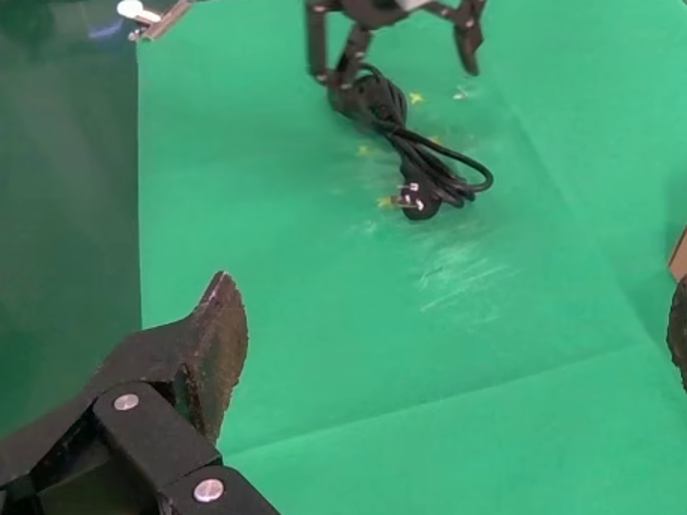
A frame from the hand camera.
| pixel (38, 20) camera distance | 214.2 cm |
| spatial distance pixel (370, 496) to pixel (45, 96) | 182.9 cm |
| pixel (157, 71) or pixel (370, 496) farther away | pixel (157, 71) |
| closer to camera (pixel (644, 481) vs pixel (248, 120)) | pixel (644, 481) |
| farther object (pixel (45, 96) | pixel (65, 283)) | pixel (45, 96) |
